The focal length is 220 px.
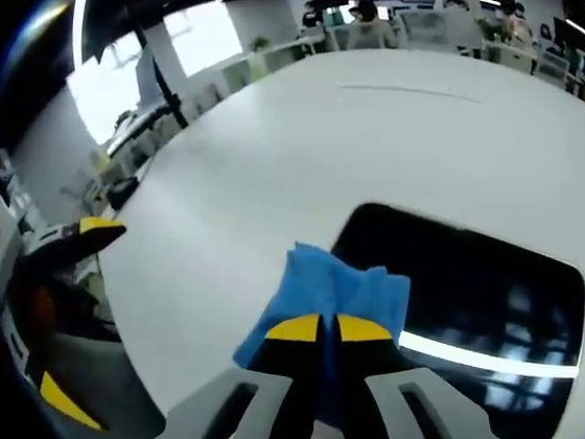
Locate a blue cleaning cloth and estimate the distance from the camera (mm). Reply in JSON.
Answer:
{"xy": [331, 291], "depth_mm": 119}

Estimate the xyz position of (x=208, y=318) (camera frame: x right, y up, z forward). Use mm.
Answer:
(-71, -80, 159)

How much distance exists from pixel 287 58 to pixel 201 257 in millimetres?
4155

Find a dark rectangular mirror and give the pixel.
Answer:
[473, 317]

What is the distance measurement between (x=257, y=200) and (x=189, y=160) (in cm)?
24.3

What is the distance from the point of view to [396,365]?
0.189ft

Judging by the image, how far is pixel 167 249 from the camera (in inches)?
9.20

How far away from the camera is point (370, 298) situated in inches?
4.18

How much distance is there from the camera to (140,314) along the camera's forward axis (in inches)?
7.24

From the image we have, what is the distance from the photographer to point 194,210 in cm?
26.2

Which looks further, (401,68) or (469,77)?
(401,68)

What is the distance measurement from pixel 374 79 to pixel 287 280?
1.564ft

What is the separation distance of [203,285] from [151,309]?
2.98 inches

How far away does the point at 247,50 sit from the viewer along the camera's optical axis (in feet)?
13.144

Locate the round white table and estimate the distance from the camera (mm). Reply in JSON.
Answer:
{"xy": [316, 151], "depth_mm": 260}

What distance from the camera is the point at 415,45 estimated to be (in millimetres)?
1109

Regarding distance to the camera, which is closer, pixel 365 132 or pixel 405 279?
pixel 405 279

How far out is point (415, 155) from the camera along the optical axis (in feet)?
0.664

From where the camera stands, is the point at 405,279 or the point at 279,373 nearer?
the point at 279,373

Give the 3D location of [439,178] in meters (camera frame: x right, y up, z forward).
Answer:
(0.137, 0.039, 0.173)
